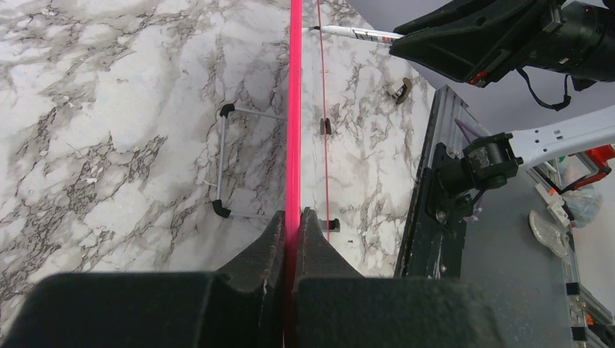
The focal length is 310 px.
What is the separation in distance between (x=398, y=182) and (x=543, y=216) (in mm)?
564

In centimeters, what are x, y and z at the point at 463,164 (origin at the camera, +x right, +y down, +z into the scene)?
(28.5, -2.4, 58.5)

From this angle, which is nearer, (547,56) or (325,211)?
(547,56)

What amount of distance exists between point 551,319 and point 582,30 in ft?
2.241

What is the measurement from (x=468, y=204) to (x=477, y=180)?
0.101 meters

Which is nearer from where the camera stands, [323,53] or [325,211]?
[325,211]

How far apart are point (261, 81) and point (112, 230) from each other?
0.293 meters

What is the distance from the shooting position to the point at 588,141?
47.2 cm

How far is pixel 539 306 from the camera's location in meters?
0.678

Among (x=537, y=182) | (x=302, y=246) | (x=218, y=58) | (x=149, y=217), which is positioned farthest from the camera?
(x=537, y=182)

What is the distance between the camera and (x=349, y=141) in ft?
1.776

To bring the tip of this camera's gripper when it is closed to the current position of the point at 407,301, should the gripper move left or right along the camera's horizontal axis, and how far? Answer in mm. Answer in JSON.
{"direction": "right", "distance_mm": 17}

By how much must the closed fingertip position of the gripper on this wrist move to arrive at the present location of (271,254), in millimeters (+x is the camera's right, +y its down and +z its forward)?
(-4, 3, -59)

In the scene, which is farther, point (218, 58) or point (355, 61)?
point (355, 61)

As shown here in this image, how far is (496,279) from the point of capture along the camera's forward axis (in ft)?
2.056

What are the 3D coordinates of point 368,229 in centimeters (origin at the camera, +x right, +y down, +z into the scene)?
(9.1, 8.1, 49.1)

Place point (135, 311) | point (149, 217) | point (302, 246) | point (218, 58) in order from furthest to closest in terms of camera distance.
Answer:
point (218, 58) → point (149, 217) → point (302, 246) → point (135, 311)

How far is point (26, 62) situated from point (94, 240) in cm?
19.9

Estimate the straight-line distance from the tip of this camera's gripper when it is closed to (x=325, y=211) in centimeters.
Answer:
31.2

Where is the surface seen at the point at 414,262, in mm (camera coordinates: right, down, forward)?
(169, 139, 510)

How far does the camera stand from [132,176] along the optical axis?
33.4 centimetres

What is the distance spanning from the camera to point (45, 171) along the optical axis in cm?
29.4

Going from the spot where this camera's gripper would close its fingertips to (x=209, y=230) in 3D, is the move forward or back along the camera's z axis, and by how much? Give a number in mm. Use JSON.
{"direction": "forward", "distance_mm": 210}

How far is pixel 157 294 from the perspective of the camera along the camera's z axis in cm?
3.2

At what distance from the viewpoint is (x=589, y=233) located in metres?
0.917

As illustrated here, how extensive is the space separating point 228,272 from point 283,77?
1.558ft

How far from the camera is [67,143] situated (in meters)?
0.313
